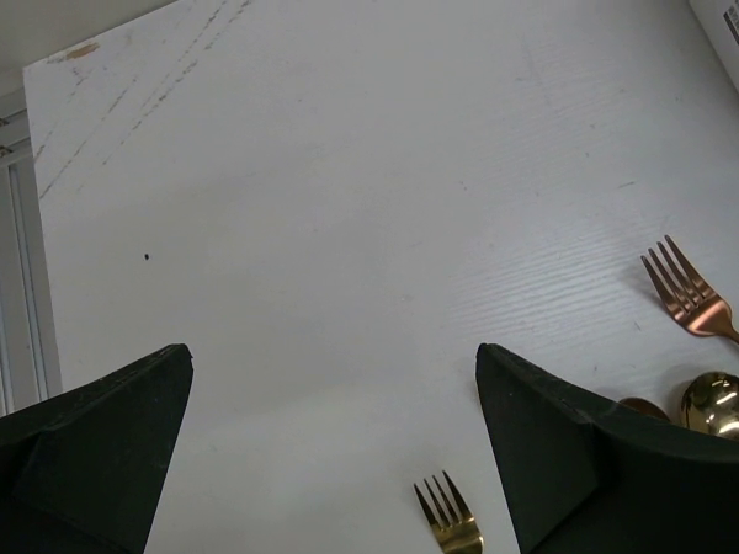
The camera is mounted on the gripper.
What's the approach-axis offset to the gold spoon bowl at <708, 400> from the fingertips? about 1.3 in
Am I, at my fingertips, closer than 18 in to the copper fork at <689, 297>? yes
The gold spoon bowl at <708, 400>, left of the hand or right of it? right
